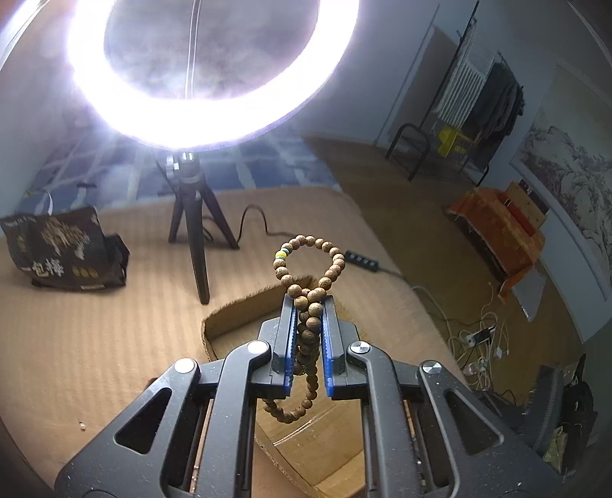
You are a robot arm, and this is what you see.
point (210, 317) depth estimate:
239 mm
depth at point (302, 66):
161 mm
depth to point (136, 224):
356 mm
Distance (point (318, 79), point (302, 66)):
19 mm
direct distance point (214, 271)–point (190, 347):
131 mm
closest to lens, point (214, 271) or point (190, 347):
point (190, 347)
